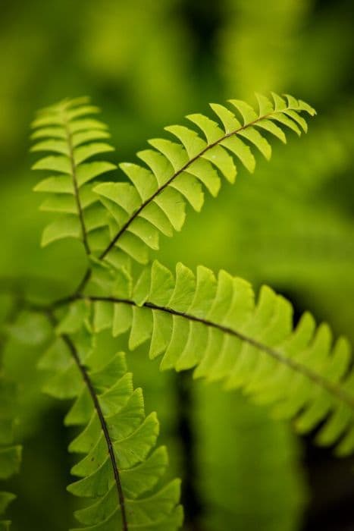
Need depth of the fern leaflet at pixel [71, 169] from the camera.
(A) 0.46 m
(B) 0.23 m
(C) 0.64 m
(D) 0.32 m
(B) 0.23 m
What is the distance between the camera and the dark stem at pixel [172, 178]?
(A) 0.21 m
(B) 0.10 m
(C) 0.96 m
(D) 0.45 m
(A) 0.21 m
Let me know whether the fern leaflet at pixel [71, 169] exceeds 0.01 m in width.
(A) Yes
(B) No
(A) Yes
